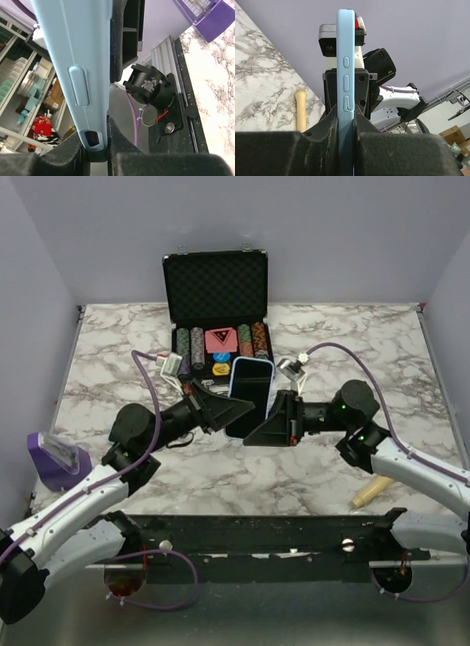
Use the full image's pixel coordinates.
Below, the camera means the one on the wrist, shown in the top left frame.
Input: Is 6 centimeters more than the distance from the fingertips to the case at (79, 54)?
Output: no
